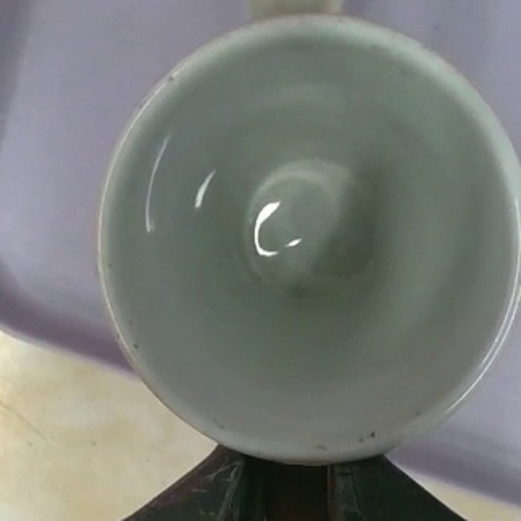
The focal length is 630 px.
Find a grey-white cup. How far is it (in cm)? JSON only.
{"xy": [315, 229], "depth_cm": 12.8}
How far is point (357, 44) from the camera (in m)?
0.09
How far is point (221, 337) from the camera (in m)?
0.12
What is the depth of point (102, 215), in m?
0.10
